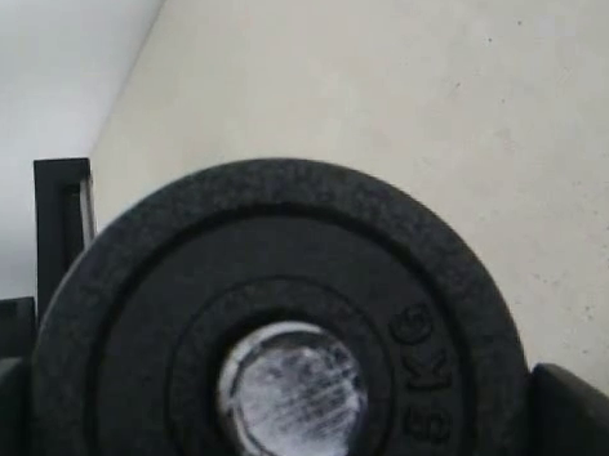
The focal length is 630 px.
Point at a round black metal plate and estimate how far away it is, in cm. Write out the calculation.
Location: (241, 246)
Edge pixels: (35, 365), (524, 365)
Size in pixels = 524 - 35 = 489 px
True size ~ 6.9 cm
Depth = focal length * true size / size in pixels = 630 * 6.9 / 489 = 8.9 cm
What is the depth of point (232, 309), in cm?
8.9
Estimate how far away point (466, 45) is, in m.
0.371
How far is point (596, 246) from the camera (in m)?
0.277
